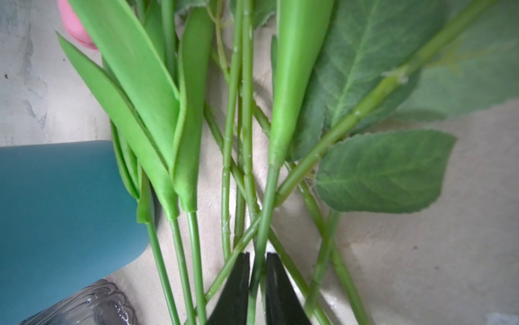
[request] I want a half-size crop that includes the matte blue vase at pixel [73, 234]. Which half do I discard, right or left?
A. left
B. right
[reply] B. right
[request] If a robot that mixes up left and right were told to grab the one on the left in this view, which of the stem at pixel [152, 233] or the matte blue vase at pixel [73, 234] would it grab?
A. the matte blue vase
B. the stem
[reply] B. the stem
